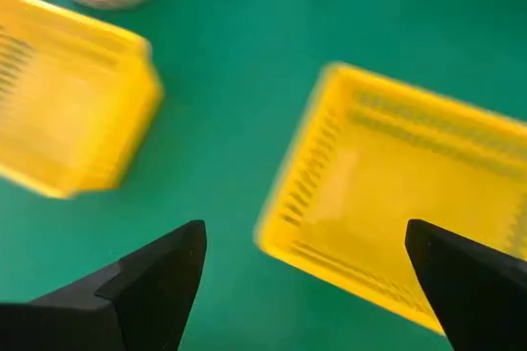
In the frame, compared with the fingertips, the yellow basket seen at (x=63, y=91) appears higher.
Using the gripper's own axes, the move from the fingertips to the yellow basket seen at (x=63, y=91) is 0.186 m left, 0.035 m up and 0.169 m forward.
